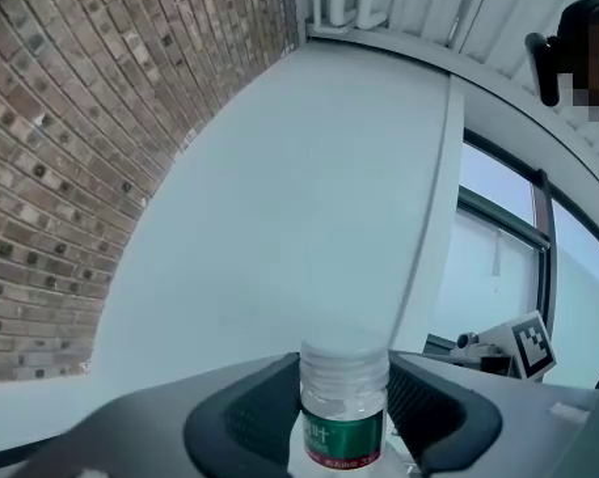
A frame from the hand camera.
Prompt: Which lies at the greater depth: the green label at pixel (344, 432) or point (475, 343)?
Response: That's point (475, 343).

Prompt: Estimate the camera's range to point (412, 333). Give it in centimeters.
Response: Approximately 44.8 centimeters.

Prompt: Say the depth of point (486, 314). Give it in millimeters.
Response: It's about 660 millimeters away.

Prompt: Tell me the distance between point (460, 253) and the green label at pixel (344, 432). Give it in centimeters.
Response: Straight line: 108.7 centimeters.

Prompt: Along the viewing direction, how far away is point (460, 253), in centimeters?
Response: Estimated at 80.1 centimeters.

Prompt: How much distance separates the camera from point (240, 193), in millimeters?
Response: Around 709 millimeters.

